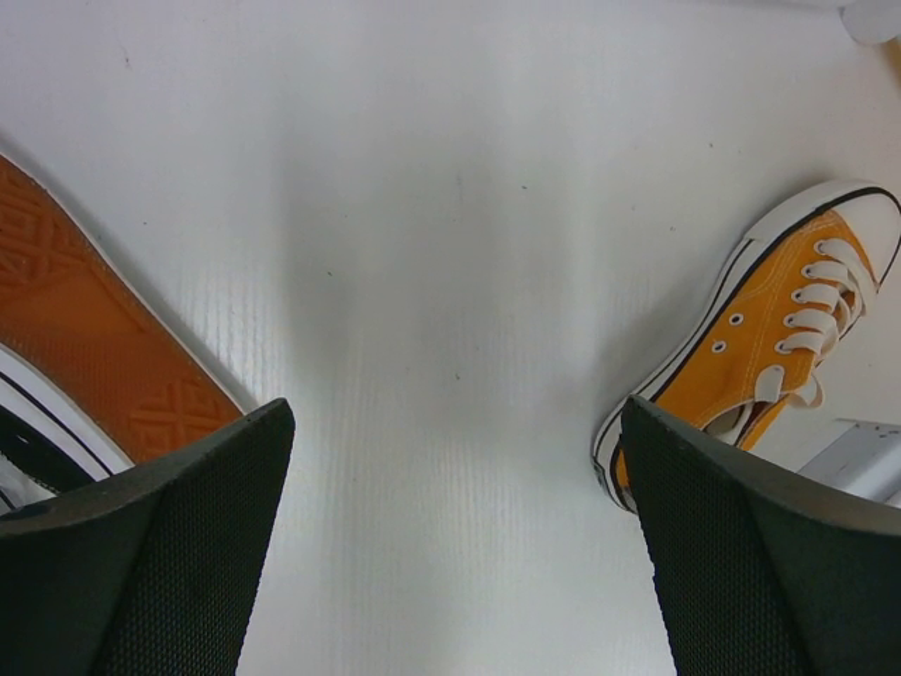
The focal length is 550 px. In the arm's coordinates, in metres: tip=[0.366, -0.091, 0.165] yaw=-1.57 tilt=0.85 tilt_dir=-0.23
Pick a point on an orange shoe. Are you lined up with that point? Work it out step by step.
Orange shoe: at (808, 268)
Going straight down, the gripper lands at: (382, 359)
Offset right in the picture: about 0.233 m
Offset up in the picture: about 0.050 m
Picture right, in the arm's axes = (cos(yaw), sin(yaw)) = (cos(-1.57), sin(-1.57)) = (0.001, -1.000)
Picture up, in the arm's axes = (-sin(yaw), cos(yaw)) = (1.000, 0.001)
Move = offset right * picture right + offset up * picture up = 0.233 * (0.001, -1.000) + 0.050 * (1.000, 0.001) = (0.050, -0.233) m
New position = tip + move = (0.366, -0.091) + (0.050, -0.233) = (0.416, -0.324) m
Distance to move = sqrt(0.050^2 + (-0.233)^2) = 0.238 m
Lined up (within 0.02 m)? 0.238 >= 0.02, so no
